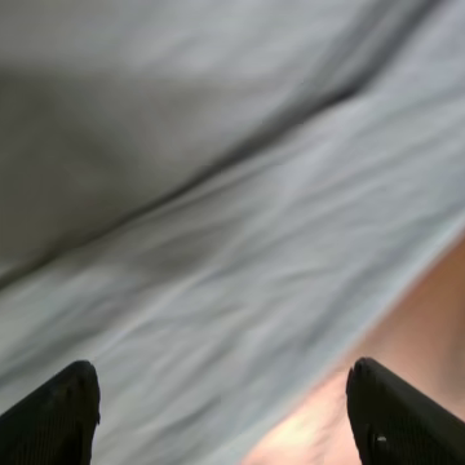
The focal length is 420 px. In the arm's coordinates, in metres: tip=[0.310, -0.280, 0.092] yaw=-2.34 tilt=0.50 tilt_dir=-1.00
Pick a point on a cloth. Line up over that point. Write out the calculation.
Cloth: at (18, 116)
Spot straight below the gripper: (196, 311)
Error right in the picture ≈ -0.081 m
Error up in the picture ≈ 0.088 m
Picture right, in the arm's axes = (cos(yaw), sin(yaw)) = (cos(-2.34), sin(-2.34)) = (-0.696, -0.718)
Picture up, in the arm's axes = (-sin(yaw), cos(yaw)) = (0.718, -0.696)
Move = error right · picture right + error up · picture up = -0.081 · (-0.696, -0.718) + 0.088 · (0.718, -0.696) = (0.120, -0.003) m
Goal = tip + move = (0.310, -0.280) + (0.120, -0.003) = (0.430, -0.283) m
Distance to move = √(0.120² + (-0.003)²) = 0.120 m
Lined up before moving (within 0.02 m)? 0.120 ≥ 0.02, so no
